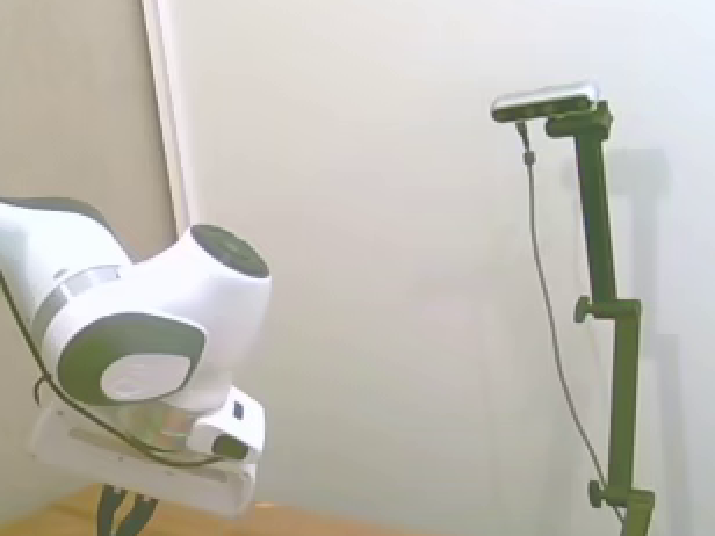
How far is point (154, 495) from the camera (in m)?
0.822
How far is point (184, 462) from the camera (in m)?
0.794
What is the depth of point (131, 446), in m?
0.786
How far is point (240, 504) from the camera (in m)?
0.813
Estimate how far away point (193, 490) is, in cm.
80.8
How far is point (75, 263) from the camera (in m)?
0.658
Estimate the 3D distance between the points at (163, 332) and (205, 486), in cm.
20.6
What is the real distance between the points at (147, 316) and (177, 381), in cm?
6.2
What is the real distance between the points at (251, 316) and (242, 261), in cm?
4.4
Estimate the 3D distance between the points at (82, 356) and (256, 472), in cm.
22.2
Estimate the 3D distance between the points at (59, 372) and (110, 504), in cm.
22.7
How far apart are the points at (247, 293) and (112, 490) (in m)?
0.252
